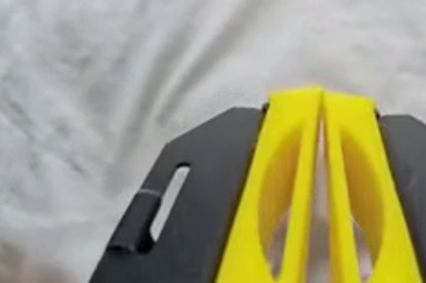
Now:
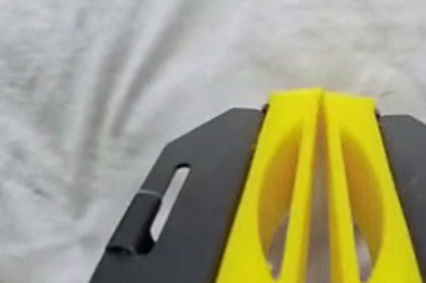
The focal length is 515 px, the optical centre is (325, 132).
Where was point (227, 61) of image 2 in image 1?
[282, 66]
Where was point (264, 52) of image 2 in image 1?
[318, 62]
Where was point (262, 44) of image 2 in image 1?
[316, 54]
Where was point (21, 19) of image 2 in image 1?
out of view
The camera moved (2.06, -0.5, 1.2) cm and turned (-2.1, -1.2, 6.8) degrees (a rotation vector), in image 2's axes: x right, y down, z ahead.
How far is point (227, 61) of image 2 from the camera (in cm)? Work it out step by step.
Match in image 1: (282, 66)
Lens distortion: small
With the camera's turn undone = (282, 66) rotated by (2.1, 1.2, -6.8) degrees = (284, 52)
Parallax in x = 284 - 227 = 57 px
Pixels from centre = 284 - 325 = -41 px
Depth = (focal length × move right - pixels from centre × move ahead) / parallax = (515 × 2.06 - (-41) × 1.2) / 57 = (1060.9 - (-49.2)) / 57 = 1110.1 / 57 = 19.5 cm
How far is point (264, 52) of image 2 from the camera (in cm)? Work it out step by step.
Match in image 1: (318, 62)
Lens distortion: small
With the camera's turn undone = (318, 62) rotated by (2.1, 1.2, -6.8) degrees = (319, 43)
Parallax in x = 319 - 264 = 55 px
Pixels from centre = 319 - 325 = -6 px
Depth = (focal length × move right - pixels from centre × move ahead) / parallax = (515 × 2.06 - (-6) × 1.2) / 55 = (1060.9 - (-7.2)) / 55 = 1068.1 / 55 = 19.4 cm
